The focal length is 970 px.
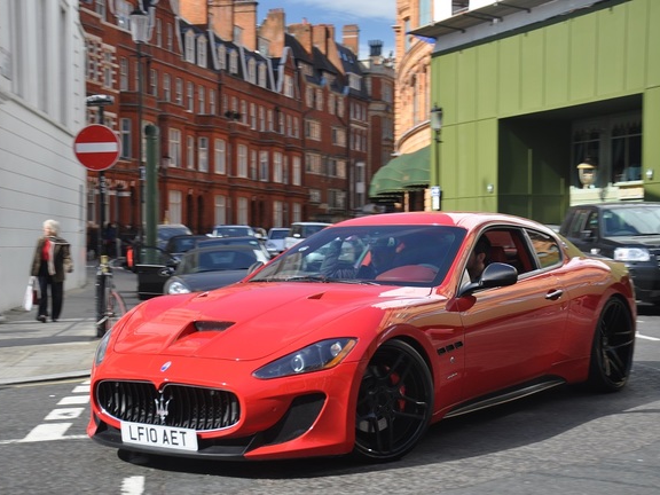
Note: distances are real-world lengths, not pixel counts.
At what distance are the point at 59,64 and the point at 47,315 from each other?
11245 millimetres

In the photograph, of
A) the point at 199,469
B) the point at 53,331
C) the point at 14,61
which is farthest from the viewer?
the point at 14,61

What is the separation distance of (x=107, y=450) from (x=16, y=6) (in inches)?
626

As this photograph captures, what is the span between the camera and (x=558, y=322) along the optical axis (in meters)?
6.59

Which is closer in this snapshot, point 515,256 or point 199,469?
point 199,469

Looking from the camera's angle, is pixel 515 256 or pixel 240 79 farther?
pixel 240 79

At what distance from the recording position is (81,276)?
26570mm

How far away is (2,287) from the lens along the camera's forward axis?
17.1 m

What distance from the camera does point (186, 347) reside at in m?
4.94

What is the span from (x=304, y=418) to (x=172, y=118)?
57.5 metres

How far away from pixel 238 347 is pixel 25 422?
2.59 meters

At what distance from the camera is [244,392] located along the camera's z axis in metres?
4.59

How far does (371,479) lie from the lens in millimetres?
4781

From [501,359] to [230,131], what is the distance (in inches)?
2575

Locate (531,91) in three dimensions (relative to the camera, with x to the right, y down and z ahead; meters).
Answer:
(6.72, -5.23, 32.54)

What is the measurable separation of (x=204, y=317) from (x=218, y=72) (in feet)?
219

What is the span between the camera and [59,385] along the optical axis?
861 centimetres

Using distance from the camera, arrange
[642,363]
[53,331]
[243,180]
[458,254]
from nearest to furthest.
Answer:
[458,254], [642,363], [53,331], [243,180]

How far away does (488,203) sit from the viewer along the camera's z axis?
34.3m

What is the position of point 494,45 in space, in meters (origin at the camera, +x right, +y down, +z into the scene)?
(5.77, -7.10, 34.16)

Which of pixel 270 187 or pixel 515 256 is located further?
pixel 270 187

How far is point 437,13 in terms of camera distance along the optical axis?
122 ft

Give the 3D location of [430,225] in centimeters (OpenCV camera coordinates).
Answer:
(65, -14, 630)
